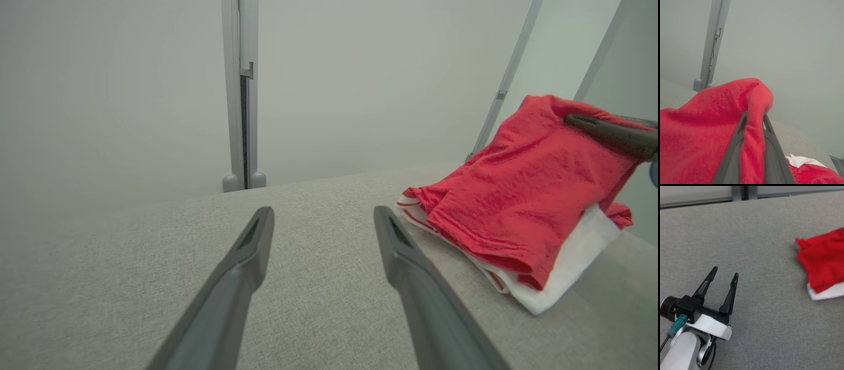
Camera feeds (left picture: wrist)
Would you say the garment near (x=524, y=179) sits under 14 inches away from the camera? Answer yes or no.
yes
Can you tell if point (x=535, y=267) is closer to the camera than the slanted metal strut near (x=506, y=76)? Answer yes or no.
yes
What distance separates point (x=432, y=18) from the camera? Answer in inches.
around 27.2 inches
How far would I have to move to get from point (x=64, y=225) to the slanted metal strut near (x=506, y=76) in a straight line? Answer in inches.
around 52.4 inches
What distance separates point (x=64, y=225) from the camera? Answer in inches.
around 9.4 inches
